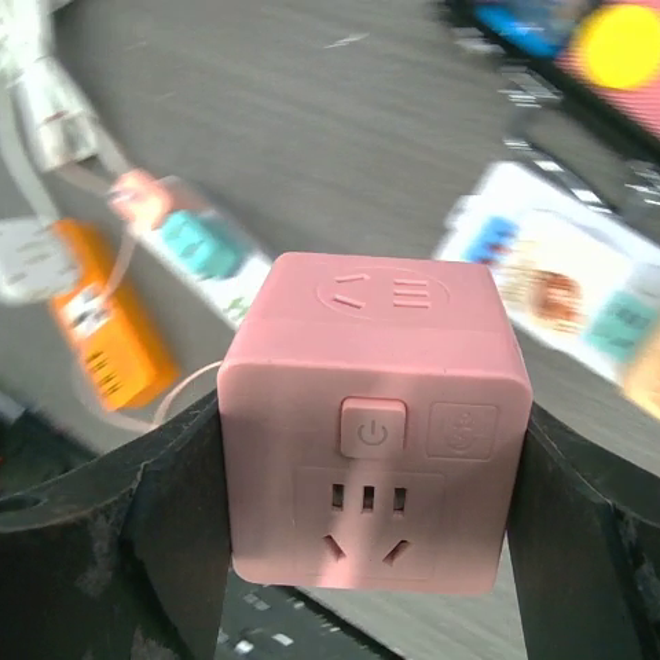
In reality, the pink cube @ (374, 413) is 6 cm wide.
